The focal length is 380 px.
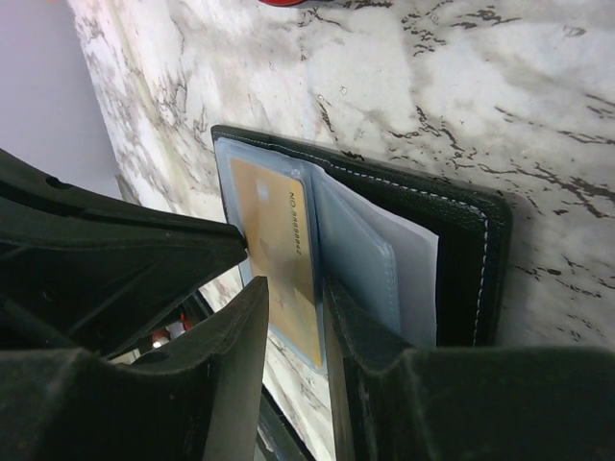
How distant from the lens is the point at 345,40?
102 mm

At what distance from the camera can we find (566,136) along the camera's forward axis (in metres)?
0.07

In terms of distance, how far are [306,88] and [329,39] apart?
0.02 meters

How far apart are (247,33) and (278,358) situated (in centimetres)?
19.4

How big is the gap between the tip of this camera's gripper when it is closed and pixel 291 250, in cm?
1.3

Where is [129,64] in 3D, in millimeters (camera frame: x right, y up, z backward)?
(-152, 141, -314)

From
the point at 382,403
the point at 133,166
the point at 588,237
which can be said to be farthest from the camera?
the point at 133,166

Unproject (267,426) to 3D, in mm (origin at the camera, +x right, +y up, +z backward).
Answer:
(-40, -183, -353)

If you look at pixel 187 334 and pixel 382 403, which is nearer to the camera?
pixel 382 403

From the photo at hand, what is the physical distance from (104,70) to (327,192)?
408 mm

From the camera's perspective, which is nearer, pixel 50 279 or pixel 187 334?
pixel 187 334

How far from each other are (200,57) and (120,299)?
0.12m

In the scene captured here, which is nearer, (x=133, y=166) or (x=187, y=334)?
(x=187, y=334)

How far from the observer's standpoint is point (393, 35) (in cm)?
8.9

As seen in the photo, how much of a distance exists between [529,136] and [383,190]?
0.04 m

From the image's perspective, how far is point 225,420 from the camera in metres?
0.07

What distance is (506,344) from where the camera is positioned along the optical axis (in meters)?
0.09

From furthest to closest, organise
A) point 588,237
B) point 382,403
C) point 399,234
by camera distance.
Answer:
point 399,234 → point 588,237 → point 382,403

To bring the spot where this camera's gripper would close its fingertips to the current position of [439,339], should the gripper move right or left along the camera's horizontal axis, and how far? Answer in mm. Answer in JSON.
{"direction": "right", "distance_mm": 42}

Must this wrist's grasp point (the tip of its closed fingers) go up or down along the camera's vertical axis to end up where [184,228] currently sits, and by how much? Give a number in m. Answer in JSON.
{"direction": "up", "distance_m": 0.022}

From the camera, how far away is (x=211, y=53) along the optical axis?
6.86 inches

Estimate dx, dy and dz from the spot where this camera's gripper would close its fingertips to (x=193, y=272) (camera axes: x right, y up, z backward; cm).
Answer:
(-4.7, 0.1, -2.4)

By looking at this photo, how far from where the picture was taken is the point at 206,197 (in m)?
0.26

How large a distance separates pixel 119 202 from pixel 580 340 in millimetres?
165

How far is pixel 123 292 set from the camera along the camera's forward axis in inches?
6.23

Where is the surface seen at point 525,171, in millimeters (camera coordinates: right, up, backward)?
(43, 12, -75)

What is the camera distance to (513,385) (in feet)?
0.10
